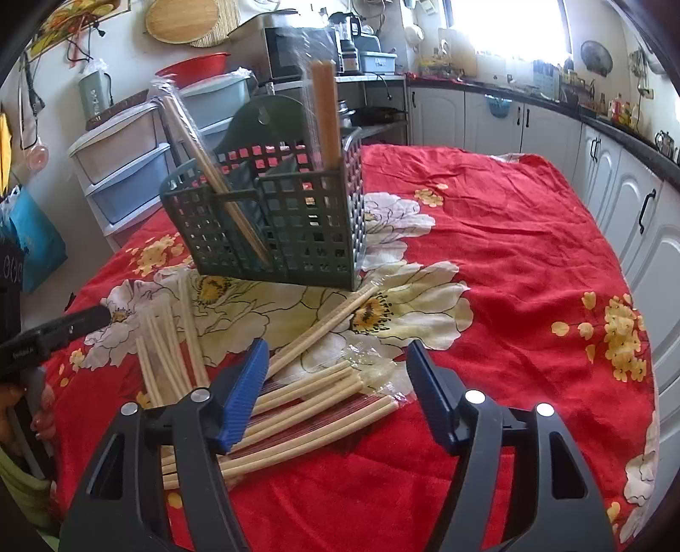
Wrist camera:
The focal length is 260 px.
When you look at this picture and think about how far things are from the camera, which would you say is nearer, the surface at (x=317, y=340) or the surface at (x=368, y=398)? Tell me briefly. The surface at (x=368, y=398) is nearer.
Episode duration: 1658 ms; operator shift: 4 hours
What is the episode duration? 1658 ms
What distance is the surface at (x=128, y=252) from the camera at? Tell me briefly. Estimated at 0.331 metres.
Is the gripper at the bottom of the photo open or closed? Open
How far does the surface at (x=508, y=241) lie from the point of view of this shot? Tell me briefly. About 0.225 metres.
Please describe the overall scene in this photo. A table in a kitchen is covered with a red cloth printed with large pale flowers. On it are a dark plastic basket and a number of thin wooden sticks, some in clear wrappers. Behind it are white cabinets, a dark countertop, a bright window and some stacked plastic drawers.
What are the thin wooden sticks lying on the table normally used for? Picking up food, as chopsticks
